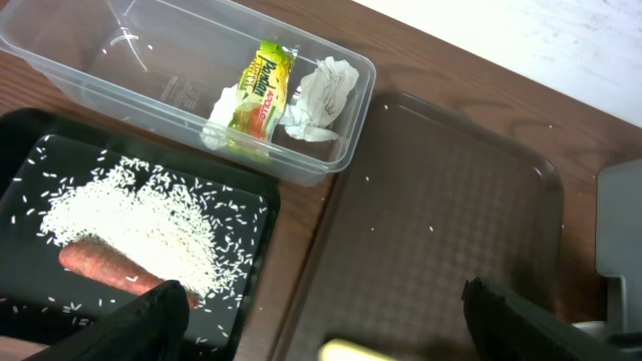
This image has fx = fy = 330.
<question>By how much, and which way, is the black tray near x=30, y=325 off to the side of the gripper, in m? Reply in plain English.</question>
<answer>The sideways correction needed to align the end effector with the black tray near x=30, y=325 is 0.261m to the left.</answer>
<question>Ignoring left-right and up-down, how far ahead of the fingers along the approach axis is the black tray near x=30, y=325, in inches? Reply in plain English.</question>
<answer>Moving straight along its axis, the tool tip reaches the level of the black tray near x=30, y=325 after 5.1in.</answer>
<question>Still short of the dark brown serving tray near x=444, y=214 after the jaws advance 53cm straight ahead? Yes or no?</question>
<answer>No.</answer>
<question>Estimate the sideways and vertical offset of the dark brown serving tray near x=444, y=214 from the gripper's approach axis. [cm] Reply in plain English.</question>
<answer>To center the dark brown serving tray near x=444, y=214 on the tool axis, the gripper moves 15.2cm to the right and 14.4cm down.</answer>
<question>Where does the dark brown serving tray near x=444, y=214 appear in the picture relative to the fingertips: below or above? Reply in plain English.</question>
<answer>In the picture, the dark brown serving tray near x=444, y=214 is above the fingertips.</answer>
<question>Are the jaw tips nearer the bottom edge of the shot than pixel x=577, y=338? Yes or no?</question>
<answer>No.</answer>
